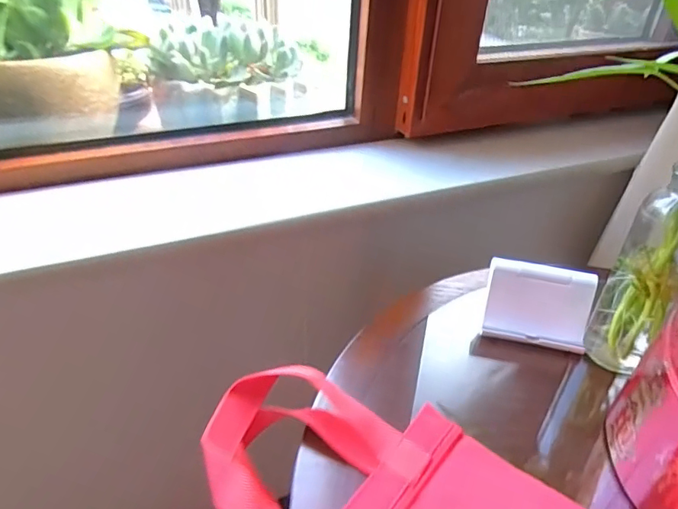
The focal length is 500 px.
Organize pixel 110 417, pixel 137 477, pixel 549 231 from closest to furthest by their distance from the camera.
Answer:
pixel 549 231
pixel 110 417
pixel 137 477

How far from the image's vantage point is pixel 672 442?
0.32m

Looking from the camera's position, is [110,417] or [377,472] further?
[110,417]

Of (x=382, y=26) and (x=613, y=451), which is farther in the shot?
(x=382, y=26)

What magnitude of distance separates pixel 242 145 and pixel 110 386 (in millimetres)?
565

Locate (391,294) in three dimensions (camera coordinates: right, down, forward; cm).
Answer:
(7.0, 5.3, 65.3)

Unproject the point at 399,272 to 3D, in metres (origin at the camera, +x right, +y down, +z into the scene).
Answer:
(0.079, 0.022, 0.645)

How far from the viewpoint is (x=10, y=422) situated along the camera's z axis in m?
0.80

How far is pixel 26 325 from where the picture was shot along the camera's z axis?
29.08 inches

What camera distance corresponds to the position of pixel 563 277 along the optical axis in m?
0.47

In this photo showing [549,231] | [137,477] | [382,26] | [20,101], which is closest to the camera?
[20,101]

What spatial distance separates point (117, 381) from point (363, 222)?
63.8cm

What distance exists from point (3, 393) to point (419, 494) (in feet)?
2.28

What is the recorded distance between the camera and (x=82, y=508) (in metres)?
0.99

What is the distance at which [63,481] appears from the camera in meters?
0.94

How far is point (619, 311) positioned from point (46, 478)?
3.167 ft

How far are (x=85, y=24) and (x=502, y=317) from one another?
0.58 m

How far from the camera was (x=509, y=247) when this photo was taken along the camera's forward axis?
0.69m

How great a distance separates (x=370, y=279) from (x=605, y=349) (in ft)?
0.94

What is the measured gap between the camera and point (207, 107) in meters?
0.66

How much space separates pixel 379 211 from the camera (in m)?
0.60

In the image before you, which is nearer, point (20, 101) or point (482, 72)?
point (20, 101)

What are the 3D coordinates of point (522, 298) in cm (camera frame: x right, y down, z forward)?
(17.7, 4.2, 47.9)
